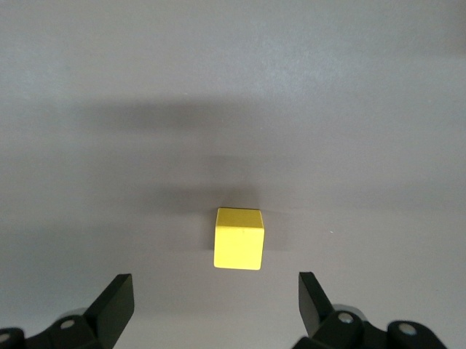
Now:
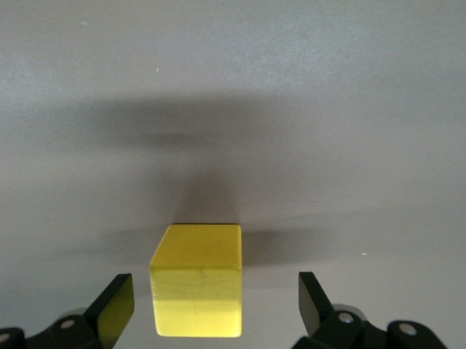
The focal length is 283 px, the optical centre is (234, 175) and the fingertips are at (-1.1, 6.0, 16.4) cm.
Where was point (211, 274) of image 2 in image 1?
[248, 231]
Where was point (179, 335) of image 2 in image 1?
[226, 267]
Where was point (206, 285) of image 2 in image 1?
[245, 238]
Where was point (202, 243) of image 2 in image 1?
[241, 217]
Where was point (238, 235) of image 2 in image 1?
[260, 215]
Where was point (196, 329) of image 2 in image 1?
[236, 263]
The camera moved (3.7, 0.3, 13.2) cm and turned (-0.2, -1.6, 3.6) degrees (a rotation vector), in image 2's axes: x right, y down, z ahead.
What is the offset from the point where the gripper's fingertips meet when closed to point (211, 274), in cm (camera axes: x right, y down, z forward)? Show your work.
Match in image 1: (248, 231)
Lens distortion: small
With the camera's turn undone = (248, 231) rotated by (0.2, 1.6, -3.6) degrees = (259, 229)
Shift in x = 259 - 211 = 48 px
Pixels from centre = 259 - 234 = 25 px
Depth = (focal length * move right - pixels from centre * move ahead) / shift = (283 * 3.7 - 25 * 13.2) / 48 = (1047.1 - 330) / 48 = 717.1 / 48 = 14.9 cm
Right of the camera = (x - centre x) * depth / focal length = (211 - 234) * 14.9 / 283 = -1.2 cm
Down from the camera = (y - centre y) * depth / focal length = (274 - 175) * 14.9 / 283 = 5.2 cm
From the fingertips = (right, down, depth) - fingertips = (-1.2, 5.2, 14.9) - (-1.1, 6.0, 16.4) = (-0.1, -0.8, -1.5) cm
If I closed now, would that point be between the fingertips? yes
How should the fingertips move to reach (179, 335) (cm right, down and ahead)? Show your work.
Match in image 1: (226, 267)
Lens distortion: small
With the camera's turn undone = (226, 267) rotated by (0.2, 1.6, -3.6) degrees = (240, 266)
Shift in y = 266 - 335 = -69 px
Pixels from centre = 266 - 175 = 91 px
Depth = (focal length * move down - pixels from centre * move ahead) / shift = (283 * 0.3 - 91 * 13.2) / (-69) = (84.9 - 1201.2) / (-69) = -1116.3 / (-69) = 16.2 cm
Right of the camera ~ -3.2 cm
Down from the camera ~ 9.3 cm
From the fingertips = (right, down, depth) - fingertips = (-3.2, 9.3, 16.2) - (-1.1, 6.0, 16.4) = (-2.1, 3.3, -0.2) cm
If I closed now, would that point be between the fingertips? no
